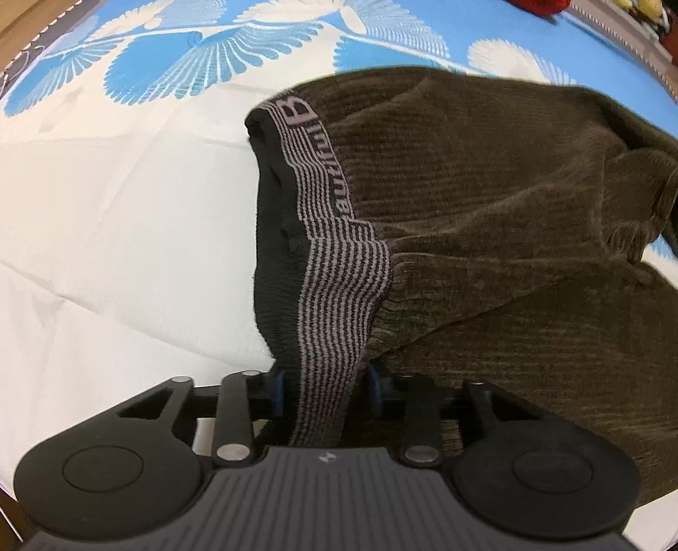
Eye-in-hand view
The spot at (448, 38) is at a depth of 0.33 metres.
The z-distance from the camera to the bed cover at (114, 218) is 0.19 metres.
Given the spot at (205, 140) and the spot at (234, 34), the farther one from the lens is the spot at (234, 34).
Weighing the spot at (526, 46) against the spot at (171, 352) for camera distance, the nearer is the spot at (171, 352).
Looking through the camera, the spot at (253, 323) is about 0.18 metres away.
